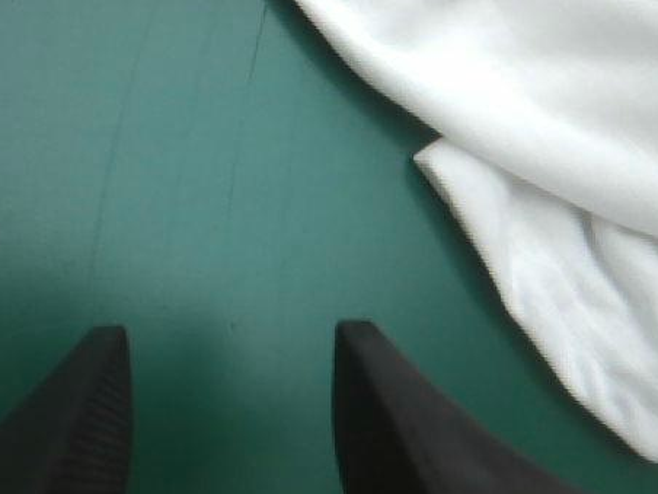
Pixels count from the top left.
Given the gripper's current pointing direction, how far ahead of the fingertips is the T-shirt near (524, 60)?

0.109 metres

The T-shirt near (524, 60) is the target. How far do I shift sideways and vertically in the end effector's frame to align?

Right by 0.086 metres; up by 0.031 metres

